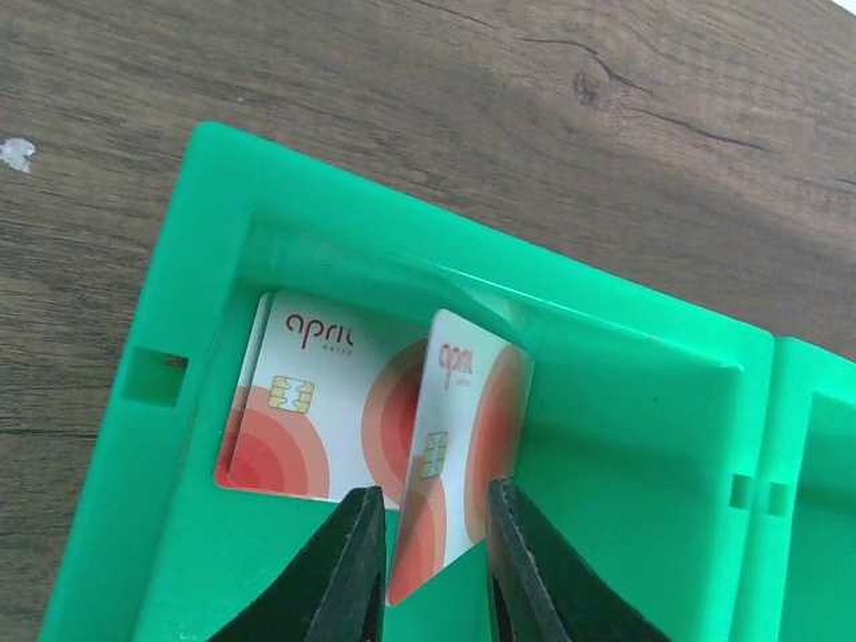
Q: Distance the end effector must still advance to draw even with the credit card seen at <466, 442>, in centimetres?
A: 3.0
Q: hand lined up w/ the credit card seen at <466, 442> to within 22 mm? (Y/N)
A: Y
